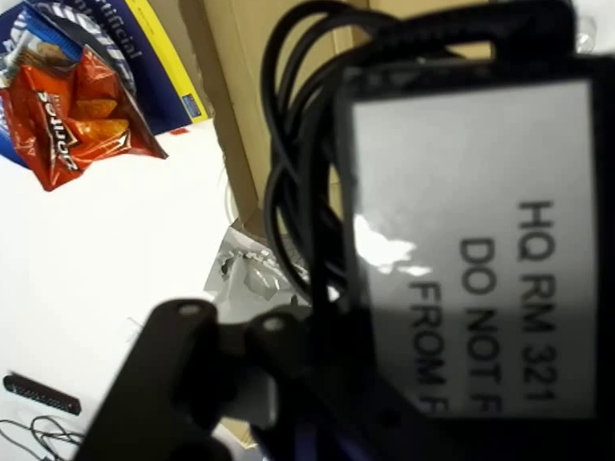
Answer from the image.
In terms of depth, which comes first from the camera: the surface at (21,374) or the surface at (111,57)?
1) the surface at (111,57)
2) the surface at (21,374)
1) the surface at (111,57)

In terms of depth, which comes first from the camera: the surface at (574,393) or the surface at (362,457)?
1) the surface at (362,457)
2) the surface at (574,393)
1) the surface at (362,457)

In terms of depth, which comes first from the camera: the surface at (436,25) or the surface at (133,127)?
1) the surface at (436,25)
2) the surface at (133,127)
1) the surface at (436,25)

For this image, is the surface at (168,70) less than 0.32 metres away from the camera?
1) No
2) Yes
1) No

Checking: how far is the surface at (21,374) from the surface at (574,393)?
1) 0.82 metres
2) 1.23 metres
2) 1.23 metres

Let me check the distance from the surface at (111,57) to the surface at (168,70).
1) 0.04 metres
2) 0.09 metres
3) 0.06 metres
3) 0.06 metres

